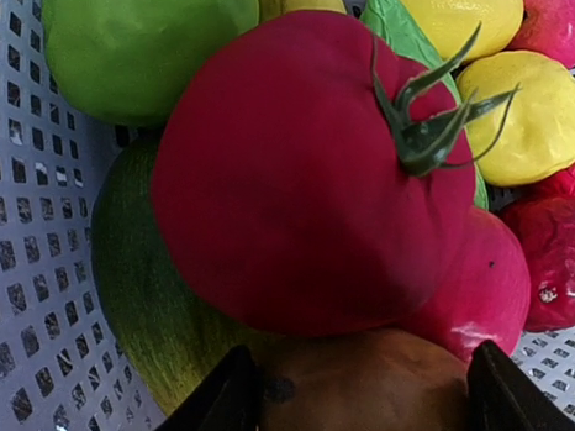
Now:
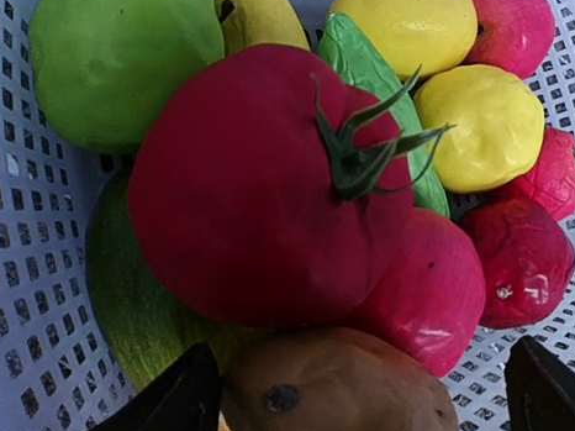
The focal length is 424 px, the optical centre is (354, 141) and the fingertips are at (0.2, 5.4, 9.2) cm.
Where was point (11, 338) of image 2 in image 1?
[2, 330]
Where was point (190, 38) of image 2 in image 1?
[222, 0]
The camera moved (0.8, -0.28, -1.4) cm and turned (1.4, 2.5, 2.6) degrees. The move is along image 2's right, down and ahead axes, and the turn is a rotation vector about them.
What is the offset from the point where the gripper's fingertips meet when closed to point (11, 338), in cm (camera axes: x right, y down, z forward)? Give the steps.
Same point in image 1: (2, 330)
Lens distortion: too large to triangulate
Estimated depth: about 7.5 cm
Right of the camera: about -8.7 cm
Down from the camera: about 5.0 cm
Offset = (right, down, depth) - fingertips = (-8.7, 5.0, 7.5) - (0.2, 5.4, 9.2) = (-8.9, -0.4, -1.7) cm
Between the fingers? no
